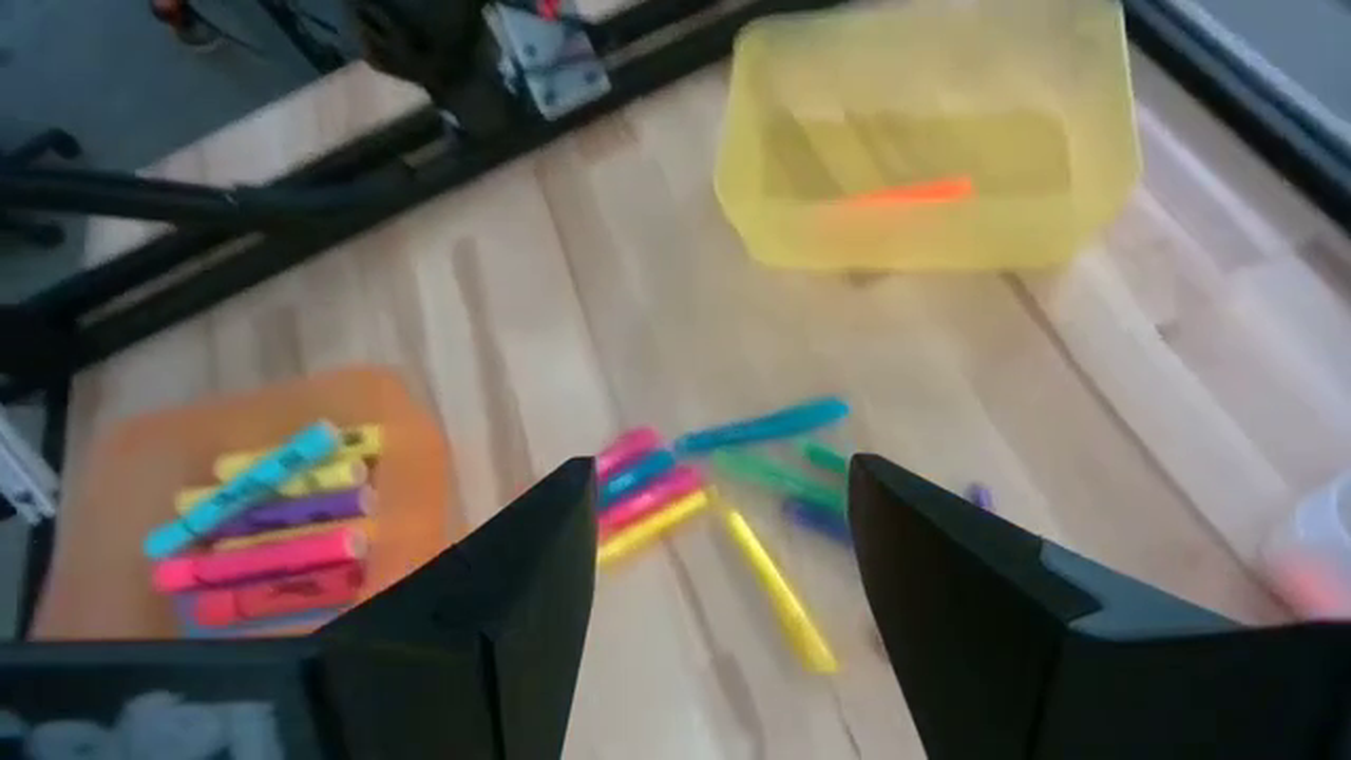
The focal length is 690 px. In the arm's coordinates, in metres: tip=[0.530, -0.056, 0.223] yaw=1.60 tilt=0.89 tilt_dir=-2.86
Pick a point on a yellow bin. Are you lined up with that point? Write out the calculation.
Yellow bin: at (925, 146)
Where the gripper would land if it went straight down: (847, 648)
Error right in the picture ≈ 0.077 m
Error up in the picture ≈ 0.267 m
Picture right, in the arm's axes = (cos(yaw), sin(yaw)) = (cos(1.60), sin(1.60)) = (-0.029, 1.000)
Picture up, in the arm's axes = (-sin(yaw), cos(yaw)) = (-1.000, -0.029)
Move = error right × picture right + error up × picture up = 0.077 × (-0.029, 1.000) + 0.267 × (-1.000, -0.029) = (-0.269, 0.069) m
New position = tip + move = (0.530, -0.056) + (-0.269, 0.069) = (0.261, 0.013) m
Distance to move = √((-0.269)² + 0.069²) = 0.278 m
Lined up (within 0.02 m)? 0.278 ≥ 0.02, so no
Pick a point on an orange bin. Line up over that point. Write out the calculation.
Orange bin: at (252, 518)
Where the gripper would land if it went straight down: (847, 648)
Error right in the picture ≈ -0.309 m
Error up in the picture ≈ 0.071 m
Picture right, in the arm's axes = (cos(yaw), sin(yaw)) = (cos(1.60), sin(1.60)) = (-0.029, 1.000)
Picture up, in the arm's axes = (-sin(yaw), cos(yaw)) = (-1.000, -0.029)
Move = error right × picture right + error up × picture up = -0.309 × (-0.029, 1.000) + 0.071 × (-1.000, -0.029) = (-0.062, -0.311) m
New position = tip + move = (0.530, -0.056) + (-0.062, -0.311) = (0.468, -0.367) m
Distance to move = √((-0.062)² + (-0.311)²) = 0.317 m
Lined up before the move (within 0.02 m)? 0.317 ≥ 0.02, so no
